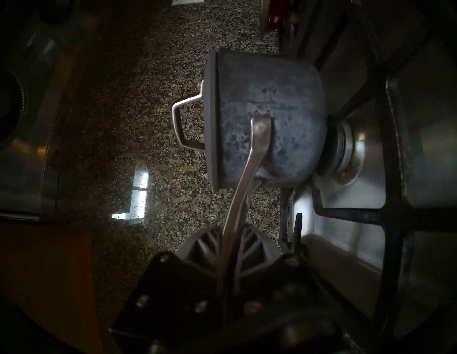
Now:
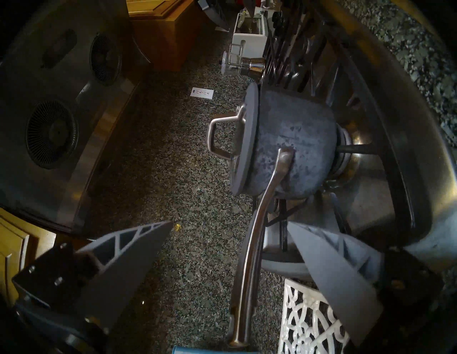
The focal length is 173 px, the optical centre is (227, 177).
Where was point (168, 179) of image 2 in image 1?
[144, 127]
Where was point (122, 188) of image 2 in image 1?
[88, 151]
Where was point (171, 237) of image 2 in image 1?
[157, 214]
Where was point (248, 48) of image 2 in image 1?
out of view
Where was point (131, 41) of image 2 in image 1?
out of view
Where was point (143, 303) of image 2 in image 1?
hidden
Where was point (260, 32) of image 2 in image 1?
out of view
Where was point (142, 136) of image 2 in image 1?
[108, 73]
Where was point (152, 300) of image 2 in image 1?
hidden
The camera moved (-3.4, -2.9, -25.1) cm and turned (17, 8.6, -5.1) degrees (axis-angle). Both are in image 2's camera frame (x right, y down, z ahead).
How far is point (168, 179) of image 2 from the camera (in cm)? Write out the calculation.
In image 1: (144, 127)
Lens distortion: small
With the camera's turn undone = (144, 127) rotated by (-17, -8.6, 5.1) degrees = (117, 169)
Shift in x = 117 - 168 = -51 px
Pixels from centre = 117 - 227 = -110 px
Depth = (focal length · move right - pixels from centre · move ahead) / shift = (173 · (-3.4) - (-110) · (-25.1)) / (-51) = (-588.2 - 2761) / (-51) = -3349.2 / (-51) = 65.7 cm
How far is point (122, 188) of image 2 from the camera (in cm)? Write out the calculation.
In image 1: (88, 151)
Lens distortion: too large to triangulate
Estimated depth ≈ 61.0 cm
